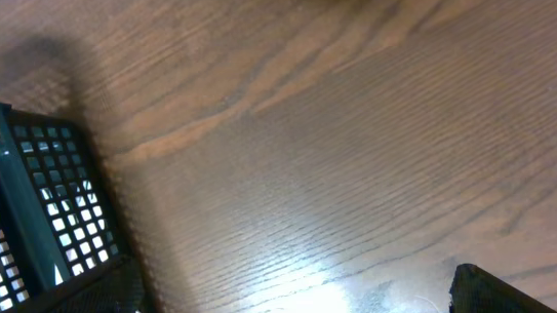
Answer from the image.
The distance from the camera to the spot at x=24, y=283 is 315mm.
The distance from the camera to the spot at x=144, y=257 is 317mm.
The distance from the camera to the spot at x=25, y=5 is 315mm.
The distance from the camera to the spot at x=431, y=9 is 257mm.
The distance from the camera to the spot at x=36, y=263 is 322mm.
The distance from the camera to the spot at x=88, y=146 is 316mm.
